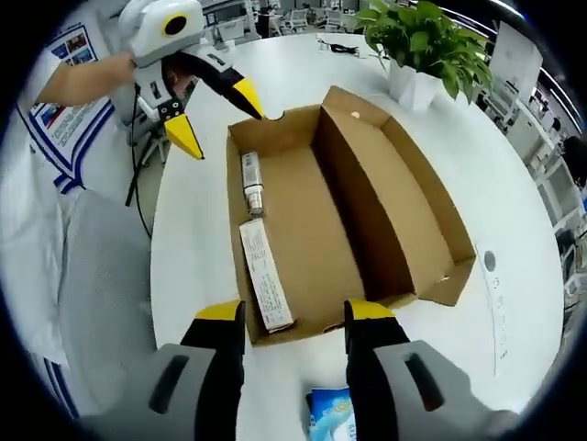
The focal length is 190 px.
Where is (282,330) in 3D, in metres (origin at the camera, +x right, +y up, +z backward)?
(-0.012, -0.112, -0.167)

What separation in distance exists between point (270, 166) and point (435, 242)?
28.7cm

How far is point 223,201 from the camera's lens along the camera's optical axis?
0.311 metres

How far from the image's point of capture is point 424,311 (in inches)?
7.97

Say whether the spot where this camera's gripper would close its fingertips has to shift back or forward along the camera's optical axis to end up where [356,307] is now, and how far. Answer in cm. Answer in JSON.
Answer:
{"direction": "back", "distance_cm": 3.6}

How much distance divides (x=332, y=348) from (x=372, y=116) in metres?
0.388

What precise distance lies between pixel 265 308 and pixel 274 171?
0.740ft

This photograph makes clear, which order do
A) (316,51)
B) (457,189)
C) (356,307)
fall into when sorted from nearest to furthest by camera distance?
(356,307) < (457,189) < (316,51)

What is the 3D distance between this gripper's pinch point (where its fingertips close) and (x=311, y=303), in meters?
0.113

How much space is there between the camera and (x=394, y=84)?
0.383 metres

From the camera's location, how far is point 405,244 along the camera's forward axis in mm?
167

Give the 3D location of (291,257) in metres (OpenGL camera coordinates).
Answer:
(-0.005, -0.055, -0.256)

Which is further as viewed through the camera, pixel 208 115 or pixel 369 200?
pixel 208 115

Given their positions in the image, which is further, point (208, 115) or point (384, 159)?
point (208, 115)

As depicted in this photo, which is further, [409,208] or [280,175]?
[280,175]

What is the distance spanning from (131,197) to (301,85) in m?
1.817

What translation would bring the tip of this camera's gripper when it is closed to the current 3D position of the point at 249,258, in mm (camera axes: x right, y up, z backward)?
(-58, 12, -67)

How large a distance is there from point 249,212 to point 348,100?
0.804 feet

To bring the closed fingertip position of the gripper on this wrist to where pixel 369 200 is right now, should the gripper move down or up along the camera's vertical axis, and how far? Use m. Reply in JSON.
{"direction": "up", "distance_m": 0.074}

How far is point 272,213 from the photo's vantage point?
288 millimetres

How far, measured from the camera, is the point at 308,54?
2.106ft

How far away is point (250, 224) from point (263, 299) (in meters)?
0.083

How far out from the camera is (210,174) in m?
0.343

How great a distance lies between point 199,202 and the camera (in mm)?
315

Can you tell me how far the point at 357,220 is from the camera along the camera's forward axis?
0.249 metres

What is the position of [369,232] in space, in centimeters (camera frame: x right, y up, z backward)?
(9.0, -1.9, -22.0)

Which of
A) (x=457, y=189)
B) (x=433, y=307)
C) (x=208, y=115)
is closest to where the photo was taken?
(x=433, y=307)
